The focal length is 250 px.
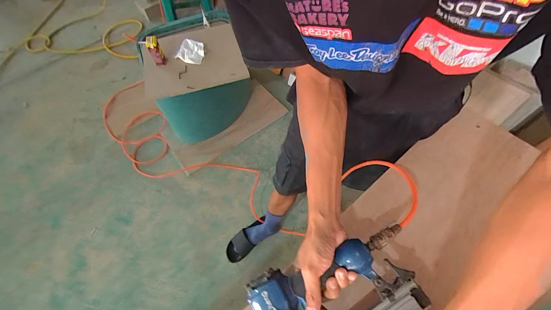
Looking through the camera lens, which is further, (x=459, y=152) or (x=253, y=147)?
(x=253, y=147)

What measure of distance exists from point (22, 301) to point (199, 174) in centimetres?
94.8

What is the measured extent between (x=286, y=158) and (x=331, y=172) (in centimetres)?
34.6

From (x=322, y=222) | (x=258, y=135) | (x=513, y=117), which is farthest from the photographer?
(x=258, y=135)

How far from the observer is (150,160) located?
1449mm

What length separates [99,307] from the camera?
3.747 feet

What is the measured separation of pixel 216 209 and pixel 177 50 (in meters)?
0.825

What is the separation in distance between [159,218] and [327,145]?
1.143 meters

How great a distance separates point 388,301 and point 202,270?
101.1 centimetres

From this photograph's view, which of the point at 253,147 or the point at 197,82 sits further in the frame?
the point at 253,147

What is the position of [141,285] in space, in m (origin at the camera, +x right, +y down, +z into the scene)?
(-0.608, 0.592, 1.150)

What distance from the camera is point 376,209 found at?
490 millimetres

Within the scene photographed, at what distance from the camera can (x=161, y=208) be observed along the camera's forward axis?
1313 mm

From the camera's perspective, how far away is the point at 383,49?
0.897ft

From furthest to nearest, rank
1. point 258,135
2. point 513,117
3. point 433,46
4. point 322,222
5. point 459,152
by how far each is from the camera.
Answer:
1. point 258,135
2. point 513,117
3. point 459,152
4. point 322,222
5. point 433,46

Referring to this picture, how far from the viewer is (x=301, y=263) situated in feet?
1.241

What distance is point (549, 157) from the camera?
255 millimetres

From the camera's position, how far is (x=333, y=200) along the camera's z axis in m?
0.403

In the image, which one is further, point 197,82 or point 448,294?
point 197,82

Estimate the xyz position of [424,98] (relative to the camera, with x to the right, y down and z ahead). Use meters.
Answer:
(0.204, -0.077, 0.347)

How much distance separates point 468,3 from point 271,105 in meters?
1.439

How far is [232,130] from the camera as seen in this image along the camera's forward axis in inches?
59.99

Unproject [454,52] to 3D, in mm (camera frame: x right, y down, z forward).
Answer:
(173, -99, 245)
